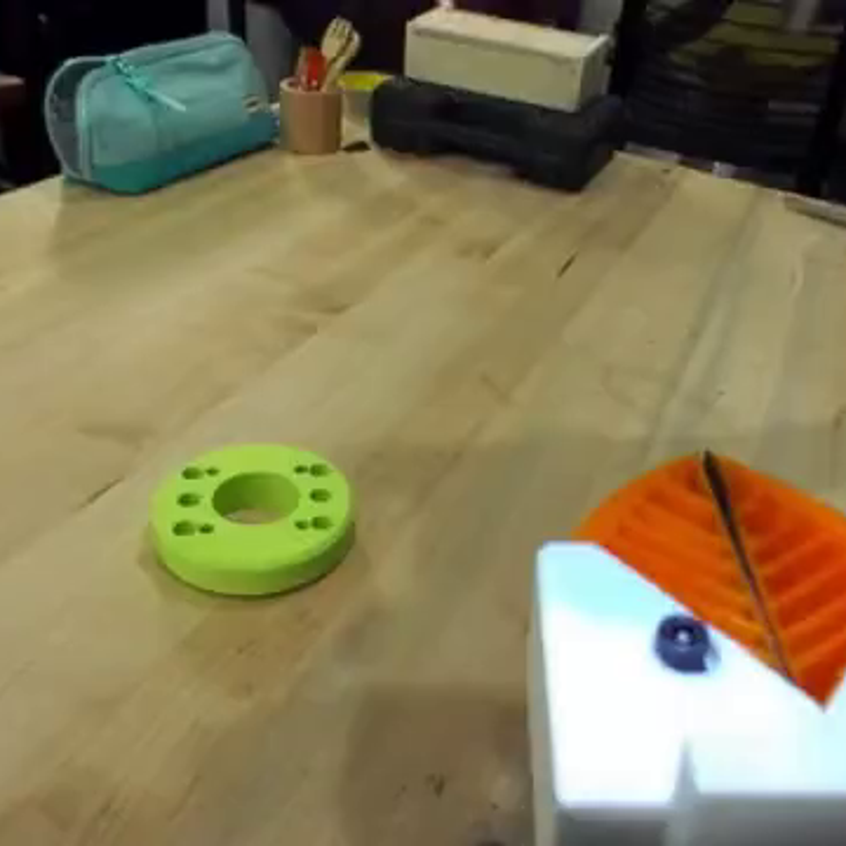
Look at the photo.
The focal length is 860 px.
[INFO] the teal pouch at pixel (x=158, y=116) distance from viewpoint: 71.9 cm
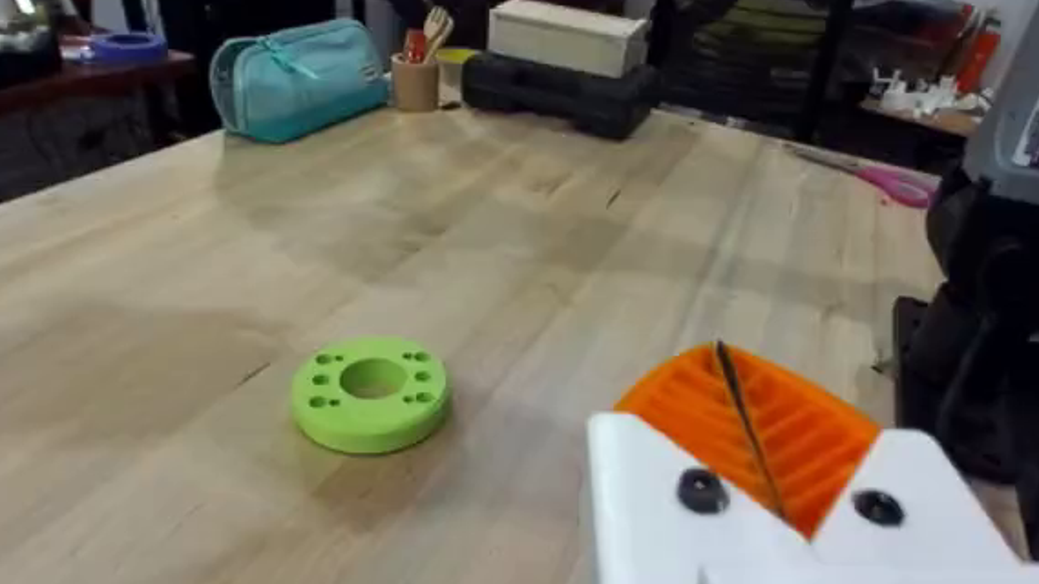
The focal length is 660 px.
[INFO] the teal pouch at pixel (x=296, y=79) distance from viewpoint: 72.2 cm
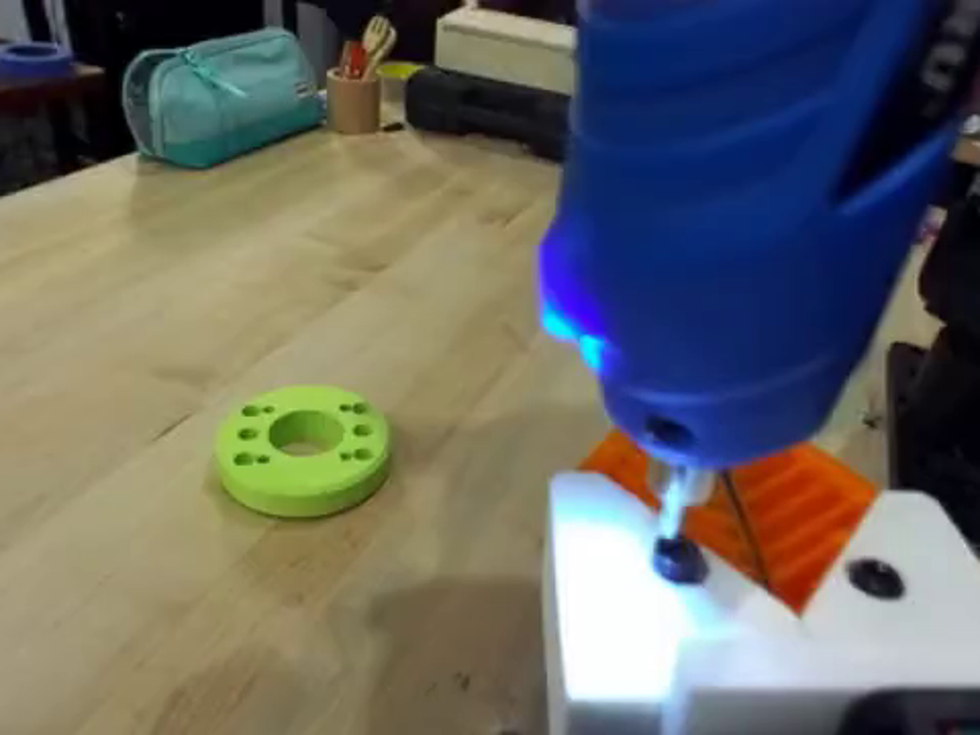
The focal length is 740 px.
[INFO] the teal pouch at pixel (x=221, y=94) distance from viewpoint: 72.0 cm
